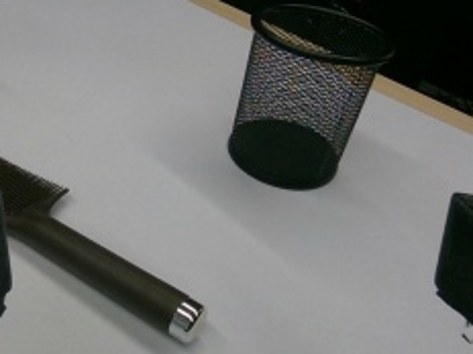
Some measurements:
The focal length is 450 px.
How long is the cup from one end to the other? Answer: Best guess, 12.5 cm.
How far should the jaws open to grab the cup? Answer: Roughly 7.4 cm.
